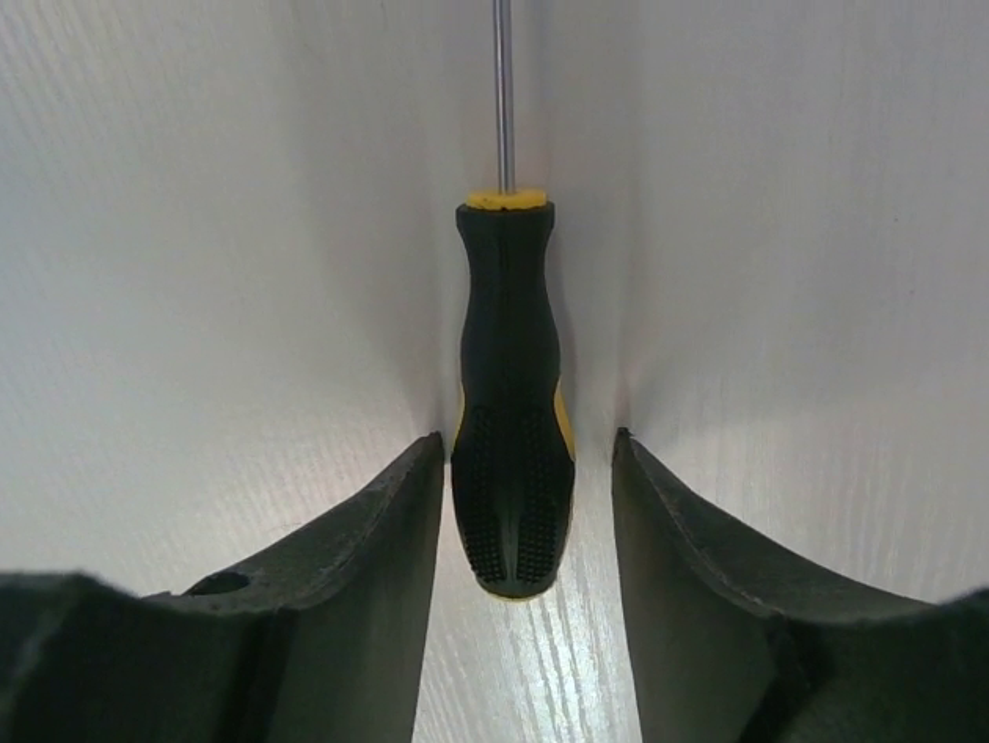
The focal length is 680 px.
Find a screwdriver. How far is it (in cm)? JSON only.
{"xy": [510, 462], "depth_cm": 12.8}
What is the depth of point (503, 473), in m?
0.13
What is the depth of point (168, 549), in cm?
16.9
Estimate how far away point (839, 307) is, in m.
0.13
